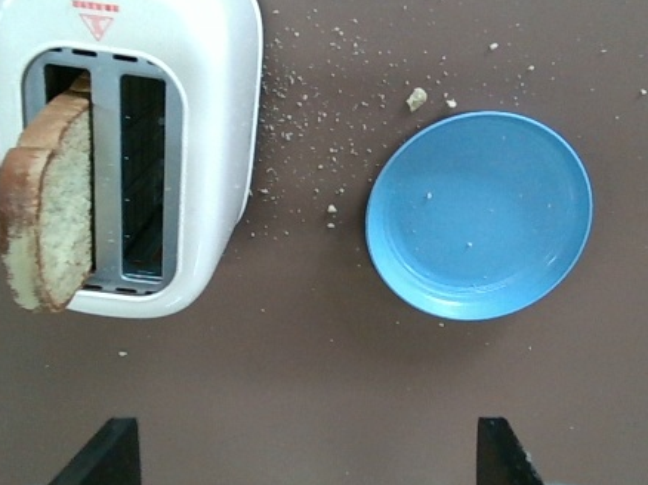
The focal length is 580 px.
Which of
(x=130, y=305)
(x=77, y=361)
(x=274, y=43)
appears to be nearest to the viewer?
(x=130, y=305)

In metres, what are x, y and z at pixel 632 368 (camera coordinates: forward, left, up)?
(0.589, -0.322, -0.132)

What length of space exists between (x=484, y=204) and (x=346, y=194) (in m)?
0.124

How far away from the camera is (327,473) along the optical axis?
0.657 metres

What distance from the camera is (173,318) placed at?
0.571 m

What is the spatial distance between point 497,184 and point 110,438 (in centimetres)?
42.4

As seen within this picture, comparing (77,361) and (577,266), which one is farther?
(77,361)

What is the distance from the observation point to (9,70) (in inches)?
12.19

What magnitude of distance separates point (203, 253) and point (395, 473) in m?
0.419

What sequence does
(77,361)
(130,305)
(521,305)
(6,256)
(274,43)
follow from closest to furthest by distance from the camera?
(6,256)
(130,305)
(274,43)
(521,305)
(77,361)

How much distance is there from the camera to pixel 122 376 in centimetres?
60.2

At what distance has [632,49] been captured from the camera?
452mm

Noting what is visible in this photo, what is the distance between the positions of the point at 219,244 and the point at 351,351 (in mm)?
242

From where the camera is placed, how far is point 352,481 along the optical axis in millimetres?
661

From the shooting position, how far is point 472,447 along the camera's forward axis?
638 mm

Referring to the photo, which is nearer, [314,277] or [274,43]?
[274,43]

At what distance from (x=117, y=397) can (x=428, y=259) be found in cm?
35.3

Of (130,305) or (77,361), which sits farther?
(77,361)

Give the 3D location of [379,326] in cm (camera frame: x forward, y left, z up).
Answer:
(57.1, -5.5, -8.2)

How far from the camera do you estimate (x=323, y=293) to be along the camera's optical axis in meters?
0.556

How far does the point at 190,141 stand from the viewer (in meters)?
0.325

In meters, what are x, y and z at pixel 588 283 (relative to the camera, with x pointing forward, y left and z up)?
(0.547, -0.256, -0.039)

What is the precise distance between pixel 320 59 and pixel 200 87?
17.3 centimetres
